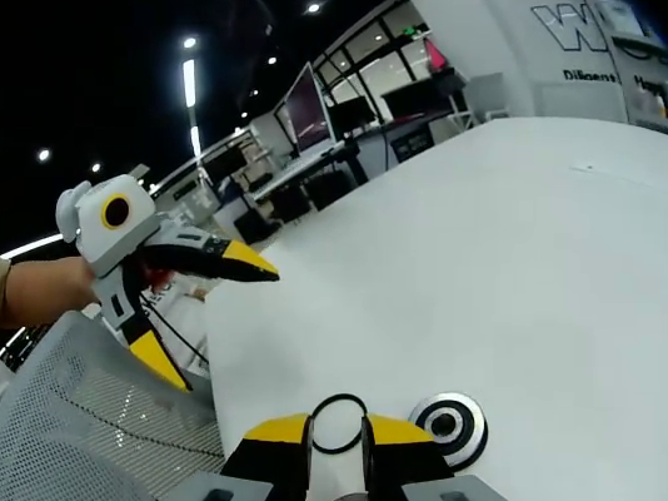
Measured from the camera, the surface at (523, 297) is 6.4 in away.
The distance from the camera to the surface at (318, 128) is 25.8 in.
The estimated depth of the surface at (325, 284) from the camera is 12.2 in.
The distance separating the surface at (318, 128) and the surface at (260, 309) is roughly 20.5 in.
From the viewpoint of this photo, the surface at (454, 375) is 5.6 in away.
